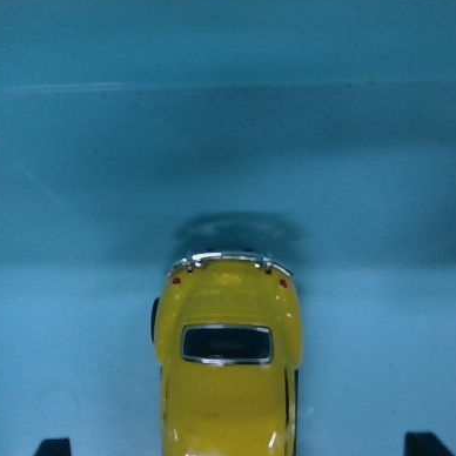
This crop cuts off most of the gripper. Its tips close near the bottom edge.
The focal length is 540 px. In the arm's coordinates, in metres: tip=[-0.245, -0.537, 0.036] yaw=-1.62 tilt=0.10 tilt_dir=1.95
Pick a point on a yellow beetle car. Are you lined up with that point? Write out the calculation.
Yellow beetle car: pixel (229, 415)
Where the gripper would land: (235, 449)
Error right in the picture ≈ -0.001 m
Error up in the picture ≈ 0.010 m
Picture right, in the arm's axes = (cos(yaw), sin(yaw)) = (cos(-1.62), sin(-1.62)) = (-0.049, -0.999)
Picture up, in the arm's axes = (-sin(yaw), cos(yaw)) = (0.999, -0.049)
Move = error right × picture right + error up × picture up = -0.001 × (-0.049, -0.999) + 0.010 × (0.999, -0.049) = (0.010, 0.001) m
New position = tip + move = (-0.245, -0.537) + (0.010, 0.001) = (-0.235, -0.536) m
Distance to move = √(0.010² + 0.001²) = 0.010 m
Lined up (within 0.02 m)? 0.010 < 0.02, so yes
